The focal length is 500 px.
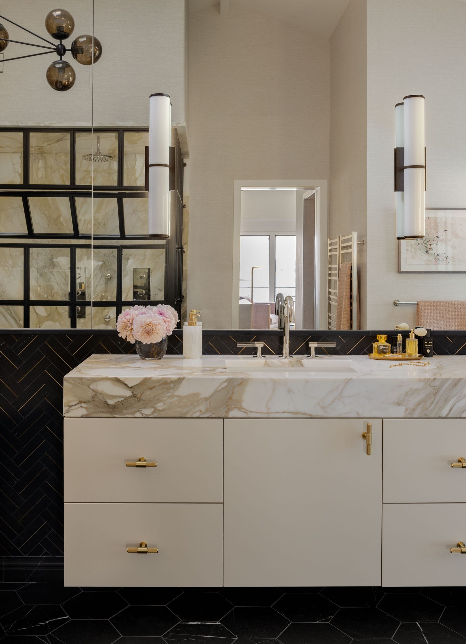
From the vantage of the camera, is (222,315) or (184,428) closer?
(184,428)

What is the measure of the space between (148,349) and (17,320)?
2.06 ft

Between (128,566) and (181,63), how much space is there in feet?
6.35

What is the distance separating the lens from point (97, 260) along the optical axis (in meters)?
2.12

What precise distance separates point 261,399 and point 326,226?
2.79 feet

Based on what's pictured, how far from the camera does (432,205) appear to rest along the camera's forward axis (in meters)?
2.11

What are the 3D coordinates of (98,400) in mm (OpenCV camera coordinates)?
(-441, 257, 1632)

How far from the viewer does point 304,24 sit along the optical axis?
2070mm

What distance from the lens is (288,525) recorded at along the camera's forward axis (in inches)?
65.2

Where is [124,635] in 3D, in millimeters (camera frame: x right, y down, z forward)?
(-364, 1055, 1680)

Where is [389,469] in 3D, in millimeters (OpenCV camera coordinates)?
(521, 488, 1653)

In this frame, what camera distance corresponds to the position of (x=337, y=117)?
2.07m

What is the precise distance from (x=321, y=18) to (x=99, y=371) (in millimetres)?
1691

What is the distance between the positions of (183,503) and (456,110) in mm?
1915

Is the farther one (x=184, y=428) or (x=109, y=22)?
(x=109, y=22)

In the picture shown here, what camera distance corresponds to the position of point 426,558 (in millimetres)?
1662

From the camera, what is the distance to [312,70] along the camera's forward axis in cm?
206

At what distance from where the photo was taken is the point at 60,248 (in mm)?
2121

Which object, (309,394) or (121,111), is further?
(121,111)

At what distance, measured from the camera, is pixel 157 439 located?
1646 mm

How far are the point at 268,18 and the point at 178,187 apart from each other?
79 cm
